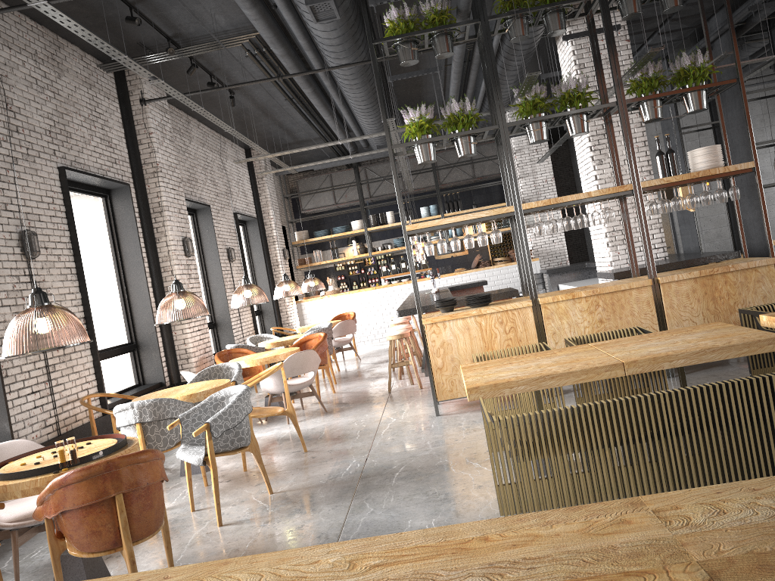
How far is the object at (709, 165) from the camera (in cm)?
712.5
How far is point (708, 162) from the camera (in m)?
7.107
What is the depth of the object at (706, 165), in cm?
712.5
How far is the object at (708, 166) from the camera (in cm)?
712.7
